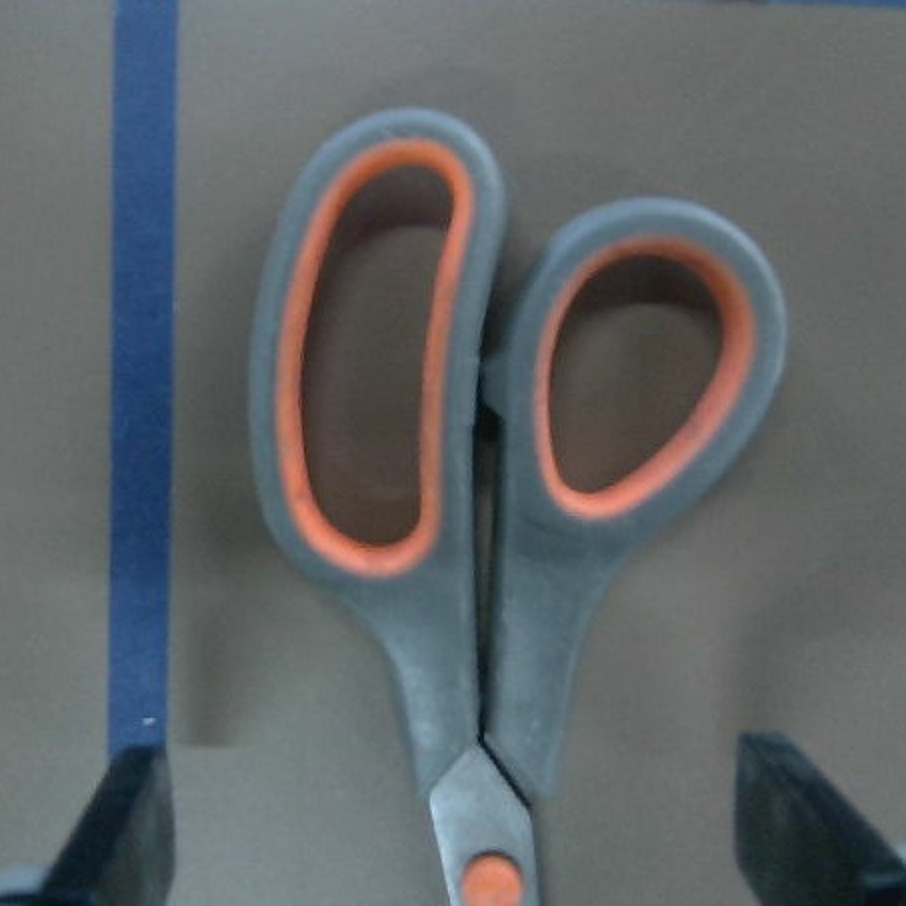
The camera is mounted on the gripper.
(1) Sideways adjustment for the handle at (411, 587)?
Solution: left by 0.3in
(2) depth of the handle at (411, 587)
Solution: approximately 5.6in
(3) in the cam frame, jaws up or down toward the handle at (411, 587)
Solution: up
